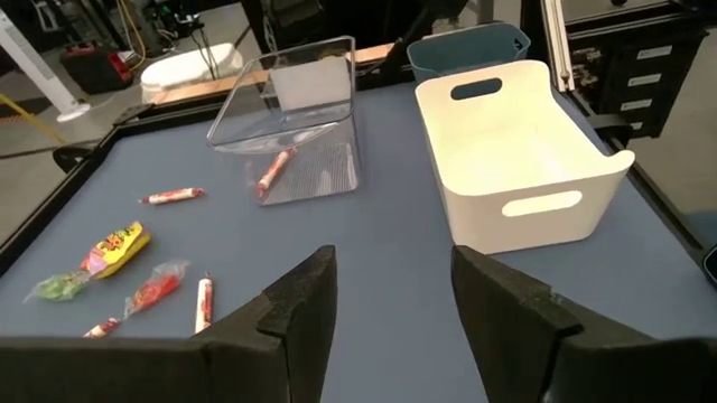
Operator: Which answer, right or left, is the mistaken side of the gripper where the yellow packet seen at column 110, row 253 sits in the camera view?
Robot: Right.
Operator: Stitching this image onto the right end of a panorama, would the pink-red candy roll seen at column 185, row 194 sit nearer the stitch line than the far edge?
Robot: Yes.
